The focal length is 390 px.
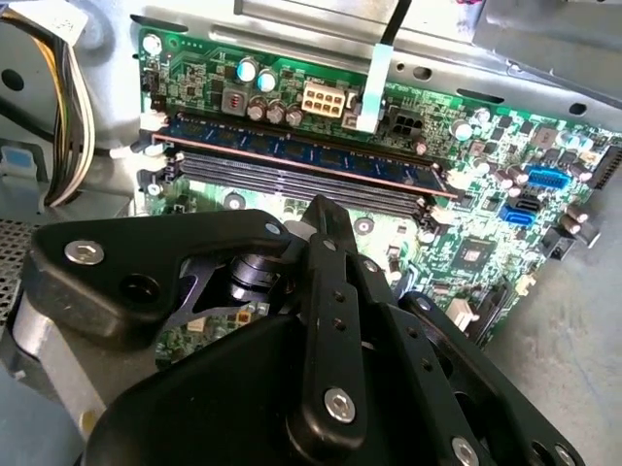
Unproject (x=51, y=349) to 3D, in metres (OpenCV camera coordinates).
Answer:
(-0.044, 0.020, 0.065)

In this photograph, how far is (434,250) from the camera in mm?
234

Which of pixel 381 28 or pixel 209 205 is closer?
pixel 381 28

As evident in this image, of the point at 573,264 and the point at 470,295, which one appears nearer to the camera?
the point at 573,264

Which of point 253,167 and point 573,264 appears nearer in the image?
point 253,167

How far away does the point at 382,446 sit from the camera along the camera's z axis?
66mm

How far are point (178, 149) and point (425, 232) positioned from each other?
14.4 centimetres

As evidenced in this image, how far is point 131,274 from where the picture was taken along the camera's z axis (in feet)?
0.234

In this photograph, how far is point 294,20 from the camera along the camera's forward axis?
17.7 cm

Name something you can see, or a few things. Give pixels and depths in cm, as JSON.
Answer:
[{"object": "ram", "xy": [302, 156], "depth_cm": 17.0}]

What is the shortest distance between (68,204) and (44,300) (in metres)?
0.164

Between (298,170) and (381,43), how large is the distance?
0.070 metres

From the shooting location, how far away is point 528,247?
23.3 cm

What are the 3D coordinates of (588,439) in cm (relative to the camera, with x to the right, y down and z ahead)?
(14.5, 10.8, 19.8)

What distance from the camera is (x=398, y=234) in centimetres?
22.7

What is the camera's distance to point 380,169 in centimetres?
17.7

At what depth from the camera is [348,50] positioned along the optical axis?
182 mm

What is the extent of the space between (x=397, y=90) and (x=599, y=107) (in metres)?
0.108
